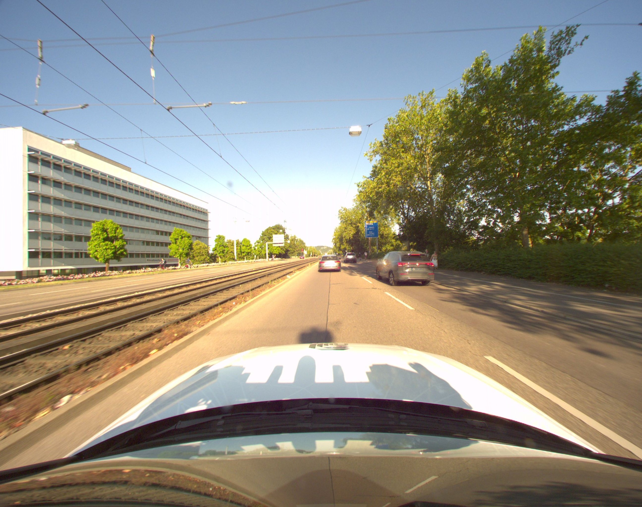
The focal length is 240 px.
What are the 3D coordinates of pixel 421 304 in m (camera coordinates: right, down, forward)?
(2.85, 1.53, 7.15)

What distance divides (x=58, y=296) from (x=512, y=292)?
1978cm

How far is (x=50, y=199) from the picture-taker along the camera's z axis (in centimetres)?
4613

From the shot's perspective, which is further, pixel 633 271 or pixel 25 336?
pixel 633 271

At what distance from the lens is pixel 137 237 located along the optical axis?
65.2m

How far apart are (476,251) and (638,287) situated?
8.58 m

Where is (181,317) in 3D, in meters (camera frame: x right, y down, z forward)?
(-3.65, 1.64, 6.10)

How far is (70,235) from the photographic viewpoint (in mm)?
48871

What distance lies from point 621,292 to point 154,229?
3379 inches

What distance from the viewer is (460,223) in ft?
64.9

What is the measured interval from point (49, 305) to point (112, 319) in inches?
217

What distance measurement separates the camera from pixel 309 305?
7050mm

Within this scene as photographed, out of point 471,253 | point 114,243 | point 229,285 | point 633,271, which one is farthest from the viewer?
point 114,243

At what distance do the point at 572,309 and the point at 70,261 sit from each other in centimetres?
7219

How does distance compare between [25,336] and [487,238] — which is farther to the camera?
[487,238]

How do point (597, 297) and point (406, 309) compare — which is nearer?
point (406, 309)

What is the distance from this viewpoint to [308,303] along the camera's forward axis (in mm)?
7362

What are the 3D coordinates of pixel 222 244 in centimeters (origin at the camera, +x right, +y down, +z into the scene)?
(-2299, -165, 5333)

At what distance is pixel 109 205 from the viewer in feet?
189

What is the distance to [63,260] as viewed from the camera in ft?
156

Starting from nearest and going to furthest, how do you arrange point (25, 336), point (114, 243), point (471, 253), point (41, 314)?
point (25, 336)
point (41, 314)
point (471, 253)
point (114, 243)

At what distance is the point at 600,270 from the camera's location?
27.8 ft

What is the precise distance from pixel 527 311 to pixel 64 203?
2835 inches
